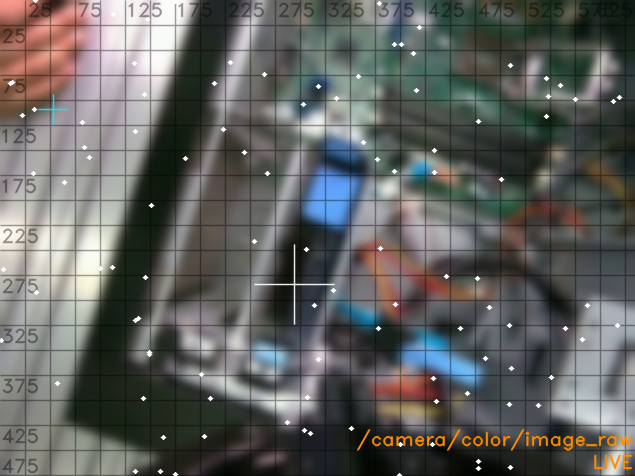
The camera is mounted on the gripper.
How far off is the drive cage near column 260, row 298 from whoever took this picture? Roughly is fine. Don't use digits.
twenty centimetres

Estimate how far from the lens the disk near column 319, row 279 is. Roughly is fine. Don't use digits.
twenty centimetres

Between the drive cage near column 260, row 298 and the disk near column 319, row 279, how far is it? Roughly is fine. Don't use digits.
three centimetres

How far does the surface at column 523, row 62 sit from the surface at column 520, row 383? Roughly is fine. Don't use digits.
twenty-five centimetres

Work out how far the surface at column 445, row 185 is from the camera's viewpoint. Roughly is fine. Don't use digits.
thirty-three centimetres

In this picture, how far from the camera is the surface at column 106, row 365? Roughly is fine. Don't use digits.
eighteen centimetres

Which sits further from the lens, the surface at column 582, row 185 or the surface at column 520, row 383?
the surface at column 582, row 185

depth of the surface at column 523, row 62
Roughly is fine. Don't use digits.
thirty-two centimetres

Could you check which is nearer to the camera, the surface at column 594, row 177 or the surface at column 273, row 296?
the surface at column 273, row 296

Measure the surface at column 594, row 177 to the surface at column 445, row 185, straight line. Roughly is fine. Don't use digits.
eleven centimetres

